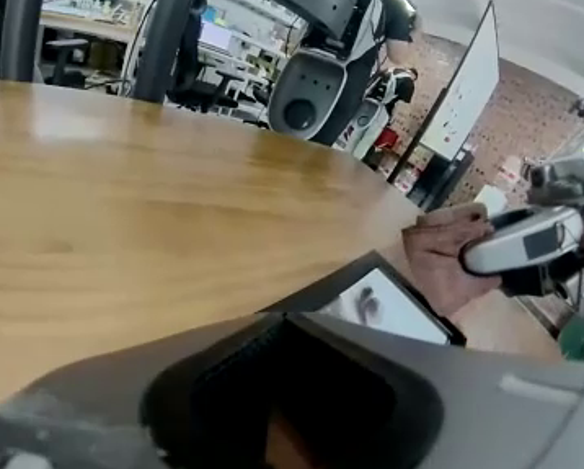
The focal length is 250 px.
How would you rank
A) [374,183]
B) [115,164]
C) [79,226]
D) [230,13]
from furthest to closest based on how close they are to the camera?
[230,13] > [374,183] > [115,164] > [79,226]

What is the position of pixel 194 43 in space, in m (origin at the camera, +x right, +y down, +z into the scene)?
(-0.681, -1.332, 1.331)

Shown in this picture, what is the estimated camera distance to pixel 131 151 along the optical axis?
7.50 inches

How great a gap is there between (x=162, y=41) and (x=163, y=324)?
1.189 ft

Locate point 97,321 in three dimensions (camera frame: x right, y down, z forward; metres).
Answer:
(-0.085, 0.042, 0.091)

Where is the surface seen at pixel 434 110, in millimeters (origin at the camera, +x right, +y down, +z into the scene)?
(742, -600, 1066)

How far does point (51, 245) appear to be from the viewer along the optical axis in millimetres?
98

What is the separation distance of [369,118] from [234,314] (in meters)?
2.971

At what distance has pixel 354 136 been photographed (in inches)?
110.04

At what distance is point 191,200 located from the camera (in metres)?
0.184

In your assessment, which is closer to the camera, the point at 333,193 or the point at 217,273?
the point at 217,273

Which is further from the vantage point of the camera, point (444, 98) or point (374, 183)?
point (444, 98)

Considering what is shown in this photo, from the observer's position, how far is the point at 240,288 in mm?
146

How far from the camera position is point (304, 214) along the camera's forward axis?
0.246 metres

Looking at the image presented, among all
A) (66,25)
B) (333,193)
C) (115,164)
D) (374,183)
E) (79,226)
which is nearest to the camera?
(79,226)

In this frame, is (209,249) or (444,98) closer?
(209,249)

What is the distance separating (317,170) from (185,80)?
66.75 inches

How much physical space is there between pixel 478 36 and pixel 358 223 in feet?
4.506

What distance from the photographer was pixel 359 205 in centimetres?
33.5

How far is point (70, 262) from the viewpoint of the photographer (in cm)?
10.0

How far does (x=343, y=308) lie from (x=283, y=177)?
183mm

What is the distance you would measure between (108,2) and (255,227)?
2.496 metres

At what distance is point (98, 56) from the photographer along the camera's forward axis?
1599 millimetres
